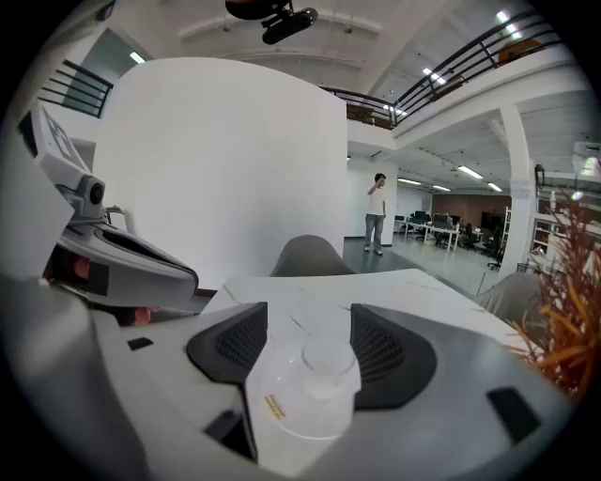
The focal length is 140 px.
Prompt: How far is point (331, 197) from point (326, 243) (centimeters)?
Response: 56.6

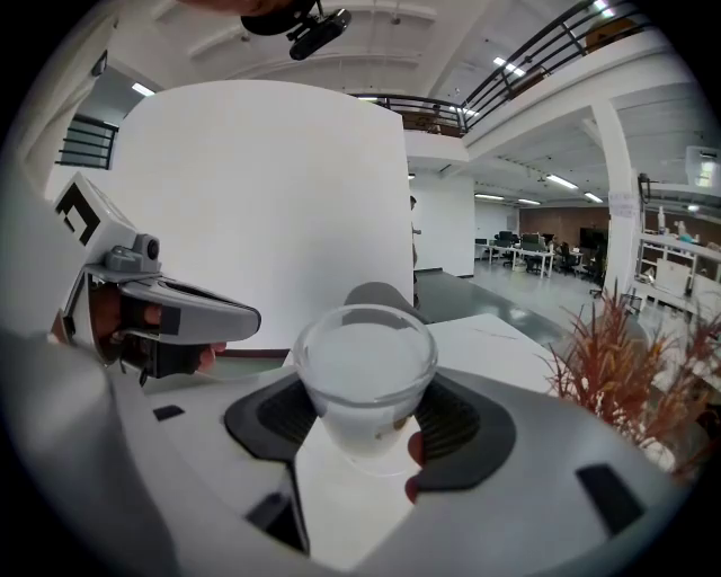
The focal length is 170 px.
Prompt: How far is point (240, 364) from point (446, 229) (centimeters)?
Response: 480.2

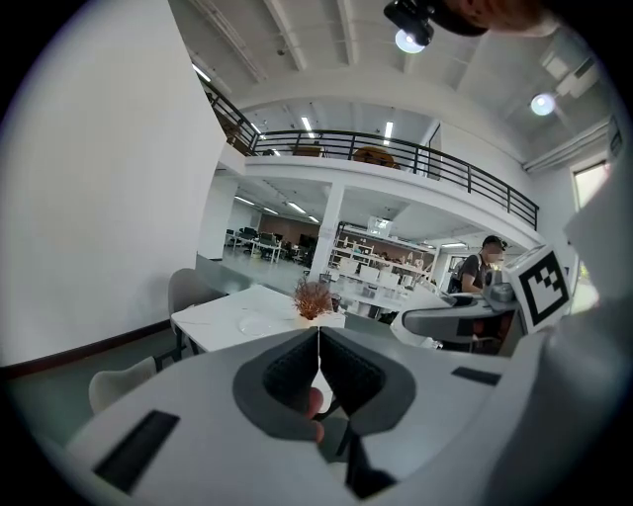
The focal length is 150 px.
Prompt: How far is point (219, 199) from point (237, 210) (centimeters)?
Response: 206.4

